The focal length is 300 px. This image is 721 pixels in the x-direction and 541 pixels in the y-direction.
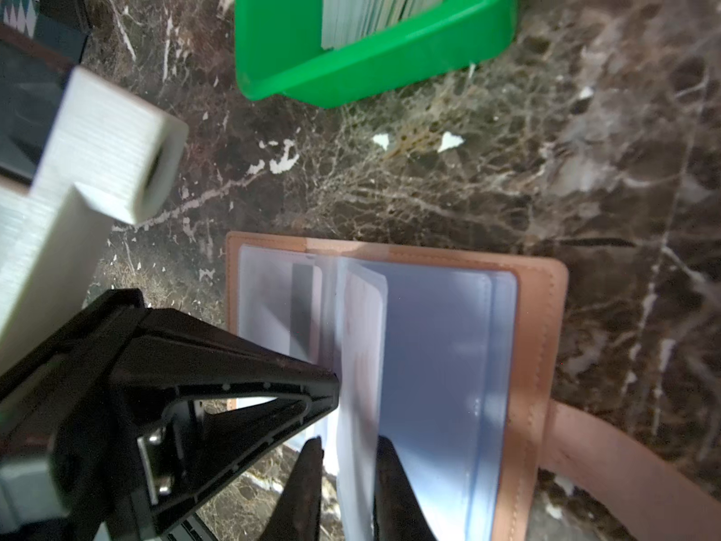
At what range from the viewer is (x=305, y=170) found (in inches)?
5.90

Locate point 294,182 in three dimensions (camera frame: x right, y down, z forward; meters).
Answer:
(-0.034, -0.041, 0.154)

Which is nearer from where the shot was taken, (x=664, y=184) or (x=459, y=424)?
(x=664, y=184)

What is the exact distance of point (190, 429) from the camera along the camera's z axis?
110 mm

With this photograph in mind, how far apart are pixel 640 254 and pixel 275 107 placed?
0.159m

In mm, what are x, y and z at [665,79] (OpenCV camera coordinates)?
(78, -46, 84)

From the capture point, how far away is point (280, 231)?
16.1cm

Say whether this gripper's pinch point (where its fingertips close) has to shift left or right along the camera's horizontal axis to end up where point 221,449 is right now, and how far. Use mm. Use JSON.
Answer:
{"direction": "left", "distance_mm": 49}

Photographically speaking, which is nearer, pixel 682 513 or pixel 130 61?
pixel 682 513

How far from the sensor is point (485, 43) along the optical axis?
3.55 inches

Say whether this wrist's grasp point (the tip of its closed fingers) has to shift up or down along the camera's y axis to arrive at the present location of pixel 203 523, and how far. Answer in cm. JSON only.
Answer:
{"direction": "down", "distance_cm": 12.8}

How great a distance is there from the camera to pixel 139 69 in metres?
0.238

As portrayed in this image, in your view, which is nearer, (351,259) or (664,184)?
(664,184)

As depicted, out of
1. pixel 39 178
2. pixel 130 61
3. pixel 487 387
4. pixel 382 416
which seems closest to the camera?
pixel 39 178

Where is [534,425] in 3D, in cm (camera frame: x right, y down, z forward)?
(5.4, 4.5, 9.6)

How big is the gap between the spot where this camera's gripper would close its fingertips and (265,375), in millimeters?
37

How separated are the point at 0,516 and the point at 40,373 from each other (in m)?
0.033

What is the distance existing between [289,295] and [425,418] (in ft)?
0.258

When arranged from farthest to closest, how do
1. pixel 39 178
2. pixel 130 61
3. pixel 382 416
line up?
pixel 130 61, pixel 382 416, pixel 39 178

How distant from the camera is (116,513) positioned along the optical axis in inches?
3.53

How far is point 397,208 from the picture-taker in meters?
0.124

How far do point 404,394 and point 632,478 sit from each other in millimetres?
67

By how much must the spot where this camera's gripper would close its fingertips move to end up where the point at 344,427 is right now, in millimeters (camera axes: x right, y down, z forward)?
(-1, 8, 34)

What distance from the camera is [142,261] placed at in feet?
0.834

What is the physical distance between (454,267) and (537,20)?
2.91 inches

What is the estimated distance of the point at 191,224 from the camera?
0.207 m
